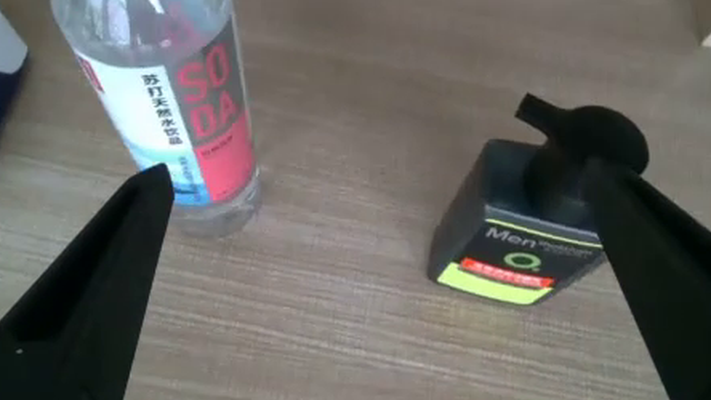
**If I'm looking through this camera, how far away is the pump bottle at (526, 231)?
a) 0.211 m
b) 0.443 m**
a)

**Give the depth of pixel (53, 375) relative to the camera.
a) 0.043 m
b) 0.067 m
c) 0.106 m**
b)

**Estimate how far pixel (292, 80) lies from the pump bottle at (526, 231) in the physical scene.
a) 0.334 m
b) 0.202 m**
b)

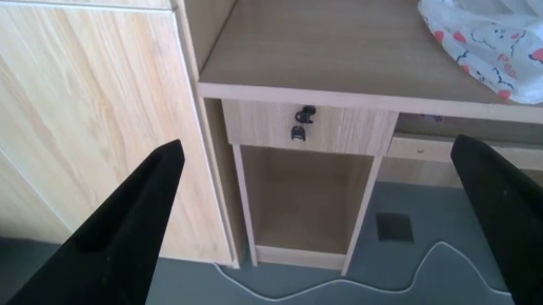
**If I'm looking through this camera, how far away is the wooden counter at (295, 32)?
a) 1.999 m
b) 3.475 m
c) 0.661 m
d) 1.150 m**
c)

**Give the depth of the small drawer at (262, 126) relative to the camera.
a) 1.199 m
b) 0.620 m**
b)

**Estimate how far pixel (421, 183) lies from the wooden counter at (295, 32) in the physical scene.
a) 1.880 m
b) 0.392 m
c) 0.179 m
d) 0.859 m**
d)

